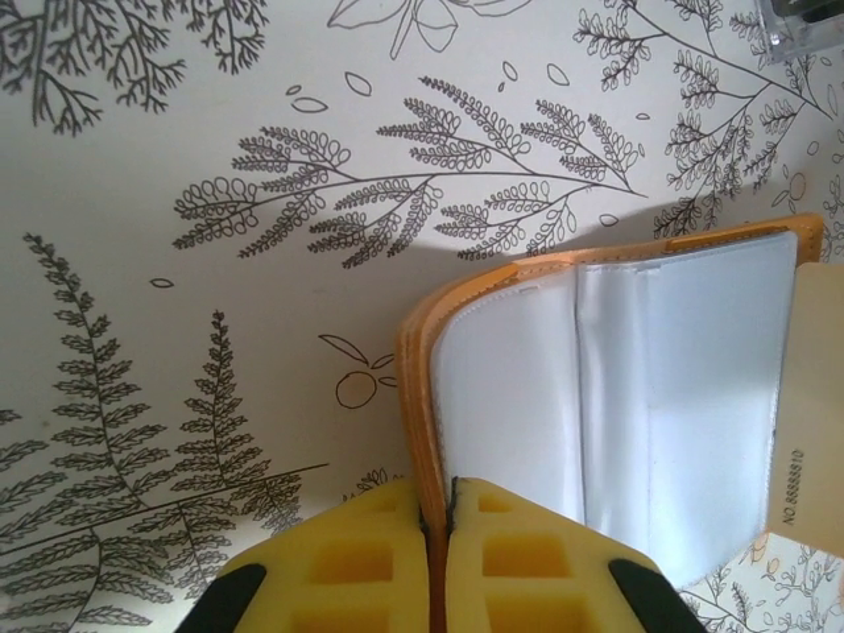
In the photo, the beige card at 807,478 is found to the right of the gripper.
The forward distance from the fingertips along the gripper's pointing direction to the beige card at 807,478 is 4.1 cm.
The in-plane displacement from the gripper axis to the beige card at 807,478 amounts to 10.7 cm to the right and 3.3 cm down.
